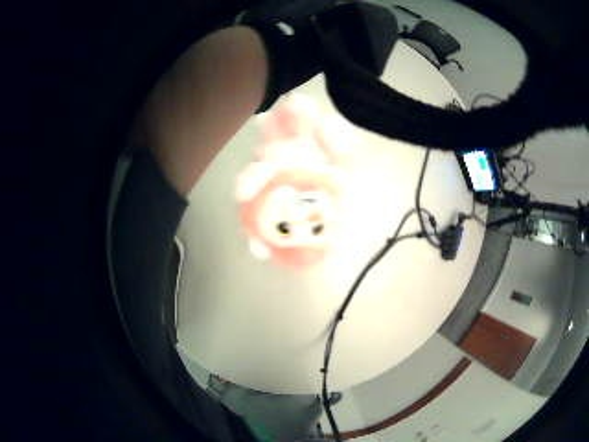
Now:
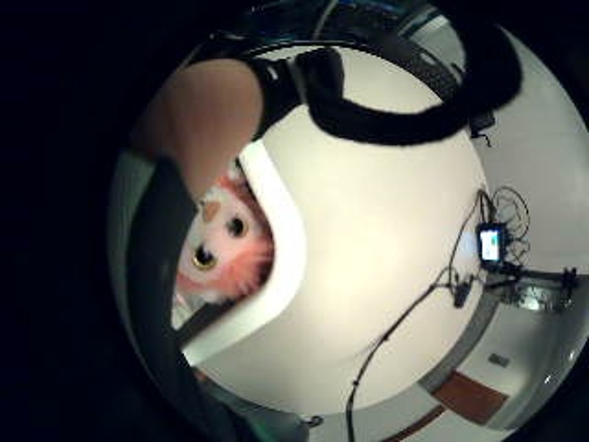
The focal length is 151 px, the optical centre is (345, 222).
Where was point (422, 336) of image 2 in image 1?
[401, 303]
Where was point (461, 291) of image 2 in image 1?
[445, 239]
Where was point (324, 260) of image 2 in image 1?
[226, 243]
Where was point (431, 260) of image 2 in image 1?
[375, 205]
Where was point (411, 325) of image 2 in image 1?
[375, 294]
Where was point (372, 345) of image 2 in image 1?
[330, 325]
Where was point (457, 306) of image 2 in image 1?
[446, 258]
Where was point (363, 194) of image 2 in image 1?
[242, 158]
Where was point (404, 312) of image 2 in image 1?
[351, 282]
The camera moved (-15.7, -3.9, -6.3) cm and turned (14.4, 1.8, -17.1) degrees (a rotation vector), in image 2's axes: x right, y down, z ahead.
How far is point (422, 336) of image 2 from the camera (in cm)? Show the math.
Match in image 1: (401, 303)
Lens distortion: too large to triangulate
Depth ≈ 28.9 cm
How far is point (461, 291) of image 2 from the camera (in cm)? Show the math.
Match in image 1: (445, 239)
Lens distortion: too large to triangulate
Depth ≈ 33.2 cm
